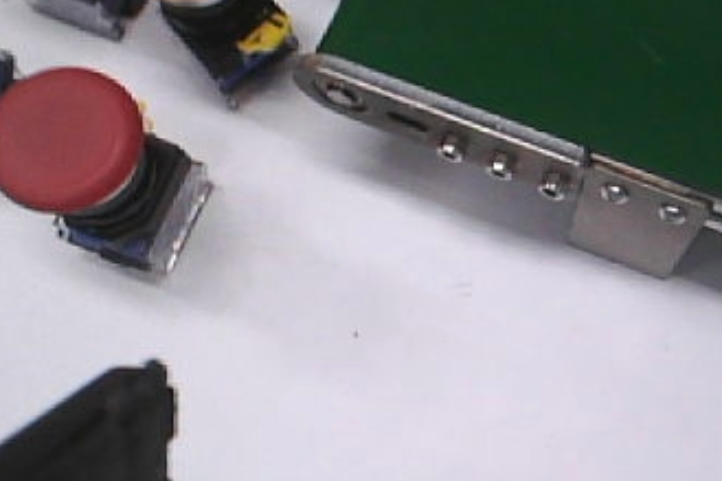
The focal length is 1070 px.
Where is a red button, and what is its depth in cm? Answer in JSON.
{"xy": [64, 132], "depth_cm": 26.5}
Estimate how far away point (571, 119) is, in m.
0.275
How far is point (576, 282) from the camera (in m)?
0.334
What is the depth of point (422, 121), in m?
0.281
